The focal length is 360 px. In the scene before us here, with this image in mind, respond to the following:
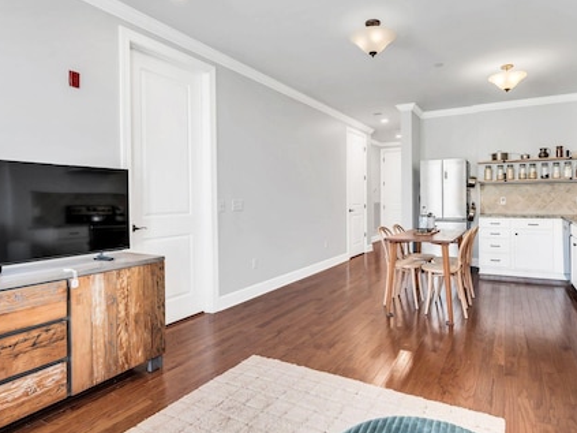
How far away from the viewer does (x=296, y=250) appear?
5262mm

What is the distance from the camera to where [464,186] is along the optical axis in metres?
5.45

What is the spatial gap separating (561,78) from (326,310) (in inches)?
168

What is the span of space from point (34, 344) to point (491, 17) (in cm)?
404

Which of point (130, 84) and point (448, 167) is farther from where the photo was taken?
point (448, 167)

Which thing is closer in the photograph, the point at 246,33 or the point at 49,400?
the point at 49,400

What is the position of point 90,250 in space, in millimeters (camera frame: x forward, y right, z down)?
(2556, -1286, 225)

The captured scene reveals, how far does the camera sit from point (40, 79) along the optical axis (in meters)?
2.63

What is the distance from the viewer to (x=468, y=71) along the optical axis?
4.18 m

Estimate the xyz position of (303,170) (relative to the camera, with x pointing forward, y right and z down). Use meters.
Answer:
(5.41, 0.26, -0.70)

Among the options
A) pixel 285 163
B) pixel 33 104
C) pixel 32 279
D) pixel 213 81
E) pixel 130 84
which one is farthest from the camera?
pixel 285 163

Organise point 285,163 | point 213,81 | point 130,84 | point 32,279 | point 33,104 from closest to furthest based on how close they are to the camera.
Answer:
1. point 32,279
2. point 33,104
3. point 130,84
4. point 213,81
5. point 285,163

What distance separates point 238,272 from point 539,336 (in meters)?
3.08

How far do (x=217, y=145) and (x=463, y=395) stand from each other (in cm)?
319

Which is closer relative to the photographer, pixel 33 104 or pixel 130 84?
pixel 33 104

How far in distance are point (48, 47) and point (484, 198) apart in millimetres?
5852

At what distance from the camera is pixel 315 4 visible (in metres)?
2.90

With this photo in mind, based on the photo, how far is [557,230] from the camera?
14.4ft

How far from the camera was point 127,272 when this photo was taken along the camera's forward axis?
2.50 meters

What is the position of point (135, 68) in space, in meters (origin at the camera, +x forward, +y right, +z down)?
(3.32, -1.31, -1.29)

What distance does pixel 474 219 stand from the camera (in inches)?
227

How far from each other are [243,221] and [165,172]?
42.8 inches

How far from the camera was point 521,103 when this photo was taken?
5.28 m
